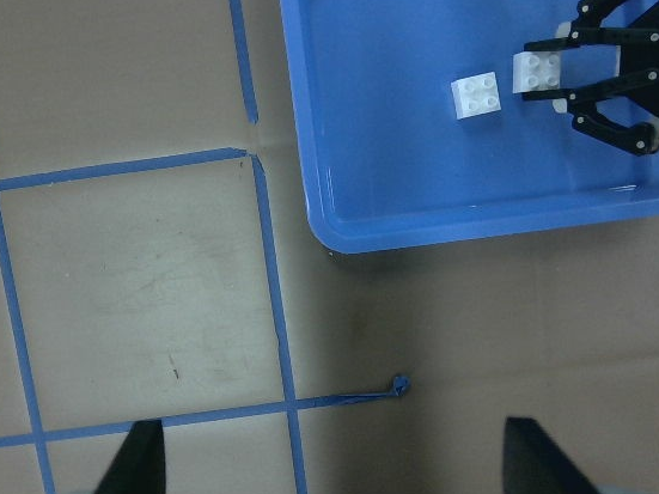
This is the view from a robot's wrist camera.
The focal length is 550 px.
How far left/right must the TCP travel to sit in line with the block at column 475, row 92?
Answer:
right 14.0 cm
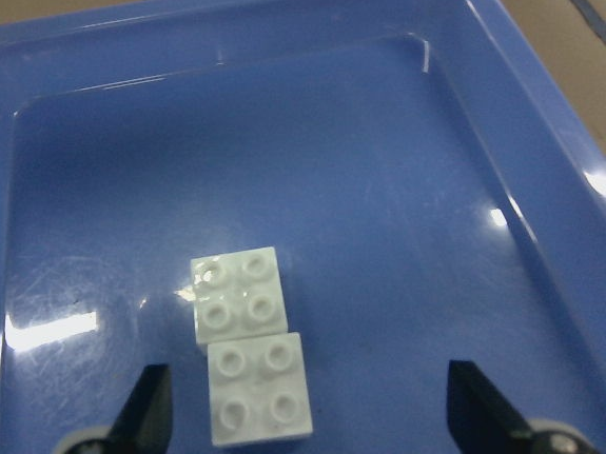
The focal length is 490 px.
How far left/right must the TCP travel to sit in line with the block at column 255, row 374?
Answer:
left 1.7 cm
